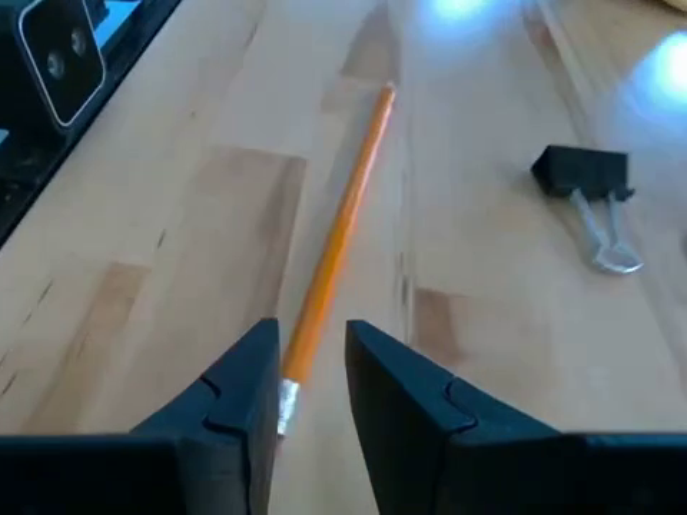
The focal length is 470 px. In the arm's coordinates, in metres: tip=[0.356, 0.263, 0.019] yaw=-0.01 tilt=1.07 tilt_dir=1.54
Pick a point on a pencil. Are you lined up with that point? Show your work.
Pencil: at (315, 308)
Spot straight below the gripper: (309, 388)
Error right in the image ≈ 0.003 m
Error up in the image ≈ 0.025 m
Image right, in the arm's axes = (cos(yaw), sin(yaw)) = (cos(-0.01), sin(-0.01)) = (1.000, -0.010)
Image up, in the arm's axes = (-sin(yaw), cos(yaw)) = (0.010, 1.000)
Move = error right × image right + error up × image up = 0.003 × (1.000, -0.010) + 0.025 × (0.010, 1.000) = (0.003, 0.025) m
Goal = tip + move = (0.356, 0.263) + (0.003, 0.025) = (0.359, 0.288) m
Distance to move = √(0.003² + 0.025²) = 0.025 m
Lined up (within 0.02 m)? 0.025 ≥ 0.02, so no
